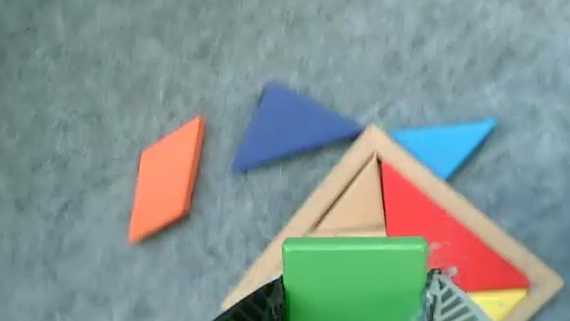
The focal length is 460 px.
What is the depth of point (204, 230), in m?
0.23
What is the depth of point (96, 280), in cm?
24.3
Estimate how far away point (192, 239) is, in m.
0.23
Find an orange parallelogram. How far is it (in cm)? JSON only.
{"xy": [166, 180], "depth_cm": 21.7}
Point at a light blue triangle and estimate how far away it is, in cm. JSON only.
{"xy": [448, 143], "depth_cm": 20.3}
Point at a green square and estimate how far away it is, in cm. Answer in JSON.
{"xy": [353, 305], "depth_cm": 12.3}
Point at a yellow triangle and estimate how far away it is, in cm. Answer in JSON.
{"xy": [499, 303], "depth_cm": 22.0}
